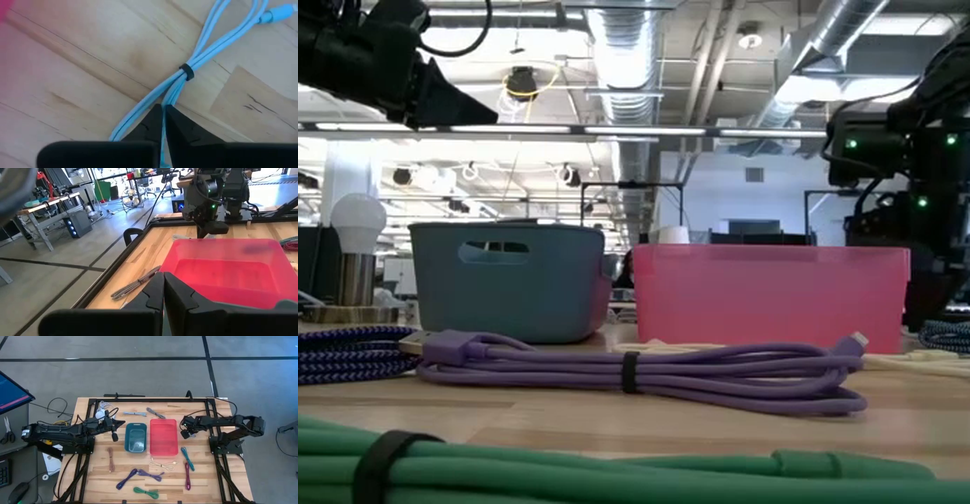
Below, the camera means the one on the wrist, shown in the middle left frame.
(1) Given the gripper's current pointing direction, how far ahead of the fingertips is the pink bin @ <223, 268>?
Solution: 28.5 centimetres forward.
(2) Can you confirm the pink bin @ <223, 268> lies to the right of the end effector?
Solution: yes
